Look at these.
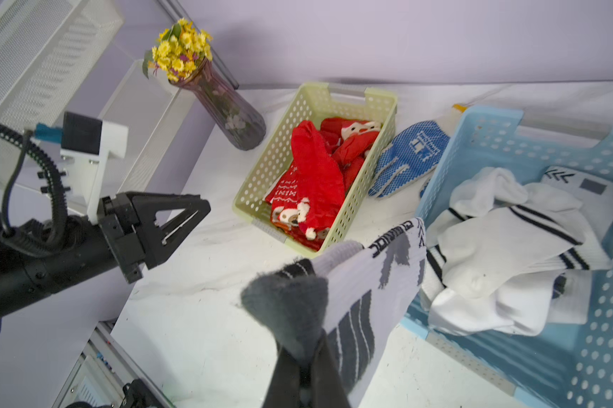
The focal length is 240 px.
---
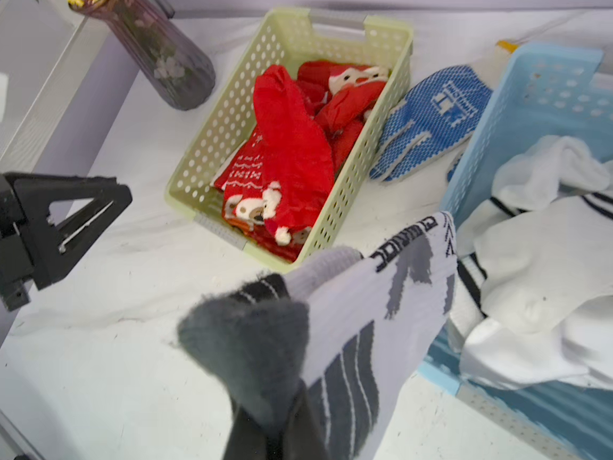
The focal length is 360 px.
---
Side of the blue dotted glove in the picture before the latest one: right.
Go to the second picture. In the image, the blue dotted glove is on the right.
